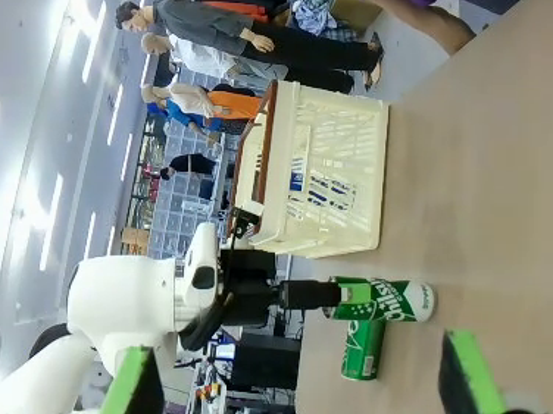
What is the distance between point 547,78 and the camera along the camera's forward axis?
46.5 cm

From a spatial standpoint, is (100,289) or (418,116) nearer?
(100,289)

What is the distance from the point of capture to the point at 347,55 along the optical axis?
319.7 cm

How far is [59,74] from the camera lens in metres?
4.562

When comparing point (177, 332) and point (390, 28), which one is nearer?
point (177, 332)

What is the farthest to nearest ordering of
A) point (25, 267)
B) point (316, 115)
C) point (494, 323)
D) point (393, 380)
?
point (25, 267) > point (316, 115) > point (393, 380) > point (494, 323)

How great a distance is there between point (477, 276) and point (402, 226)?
0.738ft

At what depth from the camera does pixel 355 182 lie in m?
0.844

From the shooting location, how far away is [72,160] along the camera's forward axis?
5.282 meters

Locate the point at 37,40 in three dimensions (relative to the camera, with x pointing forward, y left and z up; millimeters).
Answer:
(3861, 1949, 1349)

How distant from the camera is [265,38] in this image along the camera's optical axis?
305.6 cm

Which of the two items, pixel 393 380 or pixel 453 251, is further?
pixel 393 380

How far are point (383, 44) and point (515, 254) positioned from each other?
9.832 feet

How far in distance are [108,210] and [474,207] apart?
5.242 m

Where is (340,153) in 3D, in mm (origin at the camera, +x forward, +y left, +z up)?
(842, -103, 86)

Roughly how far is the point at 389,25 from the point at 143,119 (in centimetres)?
317.7

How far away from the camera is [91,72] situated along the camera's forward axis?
5.279m

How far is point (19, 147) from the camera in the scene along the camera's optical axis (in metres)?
4.004

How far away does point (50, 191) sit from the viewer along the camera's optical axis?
4964 mm

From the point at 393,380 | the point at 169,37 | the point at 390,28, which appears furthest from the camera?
the point at 169,37

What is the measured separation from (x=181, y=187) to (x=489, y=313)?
5004 millimetres

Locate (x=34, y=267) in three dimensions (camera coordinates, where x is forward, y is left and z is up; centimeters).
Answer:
(488.3, 240.6, -63.0)

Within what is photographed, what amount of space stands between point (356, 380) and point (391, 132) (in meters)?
0.413
